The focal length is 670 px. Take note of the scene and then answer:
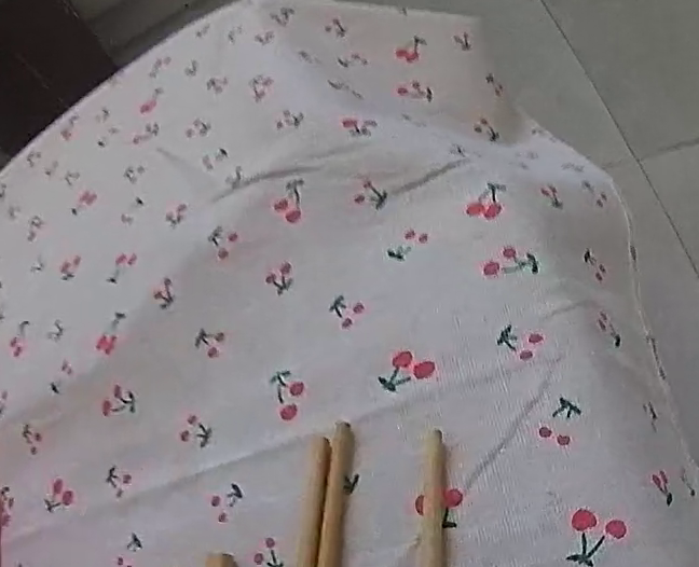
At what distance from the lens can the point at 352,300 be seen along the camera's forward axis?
22.1cm

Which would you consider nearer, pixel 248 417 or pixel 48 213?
pixel 248 417

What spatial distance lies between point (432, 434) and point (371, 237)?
8.1 centimetres

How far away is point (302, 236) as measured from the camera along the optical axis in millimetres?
245

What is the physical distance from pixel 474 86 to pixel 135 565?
10.30 inches

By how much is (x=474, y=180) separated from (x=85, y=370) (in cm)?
16.5

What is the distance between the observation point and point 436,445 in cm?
17.7

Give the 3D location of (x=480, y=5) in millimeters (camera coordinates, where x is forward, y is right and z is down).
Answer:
(732, 137, -334)

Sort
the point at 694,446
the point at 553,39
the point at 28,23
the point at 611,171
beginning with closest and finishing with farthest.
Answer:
the point at 694,446, the point at 611,171, the point at 553,39, the point at 28,23

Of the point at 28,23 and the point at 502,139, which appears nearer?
the point at 502,139

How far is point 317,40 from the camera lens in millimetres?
335

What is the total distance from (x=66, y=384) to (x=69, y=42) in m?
0.750

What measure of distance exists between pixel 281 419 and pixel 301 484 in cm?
2.4

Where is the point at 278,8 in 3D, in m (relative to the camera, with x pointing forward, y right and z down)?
(0.354, -0.046, -0.156)

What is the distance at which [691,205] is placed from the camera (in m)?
0.476

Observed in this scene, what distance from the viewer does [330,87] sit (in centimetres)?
28.5

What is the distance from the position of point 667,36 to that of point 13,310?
61.7 centimetres

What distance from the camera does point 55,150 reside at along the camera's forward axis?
0.378 m

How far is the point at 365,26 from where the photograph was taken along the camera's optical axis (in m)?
0.342

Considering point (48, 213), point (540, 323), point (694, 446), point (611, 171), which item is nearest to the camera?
point (540, 323)

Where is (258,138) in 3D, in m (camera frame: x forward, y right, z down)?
(0.278, -0.040, -0.062)

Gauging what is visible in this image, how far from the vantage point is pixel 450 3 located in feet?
2.488

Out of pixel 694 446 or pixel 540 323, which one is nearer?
pixel 540 323
